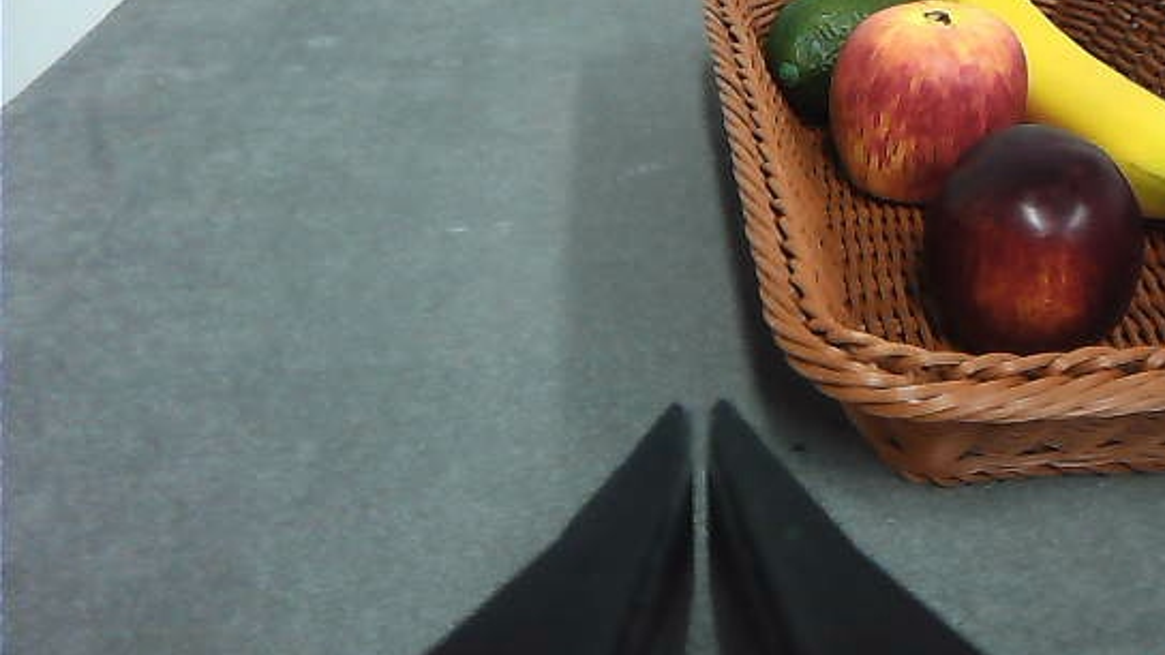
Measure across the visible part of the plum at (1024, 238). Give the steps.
Real size ≈ 6.2 cm
Edge pixels: (924, 238), (1144, 238)
Size in pixels = 1144 − 924 = 220 px
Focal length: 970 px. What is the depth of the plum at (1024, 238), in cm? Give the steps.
Distance = focal length × real size / size in pixels = 970 × 6.2 / 220 = 27.3 cm
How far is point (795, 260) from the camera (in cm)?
25.4
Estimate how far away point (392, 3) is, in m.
0.563
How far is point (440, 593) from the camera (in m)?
0.235
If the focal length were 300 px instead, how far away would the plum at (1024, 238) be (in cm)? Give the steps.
Distance = focal length × real size / size in pixels = 300 × 6.2 / 220 = 8.5 cm
